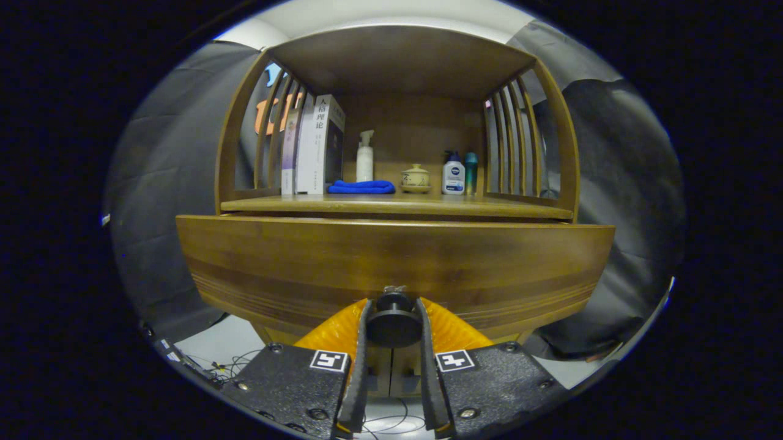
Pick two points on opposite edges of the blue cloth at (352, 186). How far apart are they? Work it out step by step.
Actual size ≈ 13.8 cm
Endpoints: (329, 186), (394, 186)
Apparent size = 394 − 329 = 65 px
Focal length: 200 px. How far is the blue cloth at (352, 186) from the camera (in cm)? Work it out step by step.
Depth = focal length × actual size ÷ apparent size = 200 × 13.8 ÷ 65 = 42.5 cm
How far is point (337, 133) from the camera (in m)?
0.436
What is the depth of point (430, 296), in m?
0.139
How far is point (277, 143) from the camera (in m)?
0.336
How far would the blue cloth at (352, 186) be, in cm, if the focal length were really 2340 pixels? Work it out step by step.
Depth = focal length × actual size ÷ apparent size = 2340 × 13.8 ÷ 65 = 496.8 cm
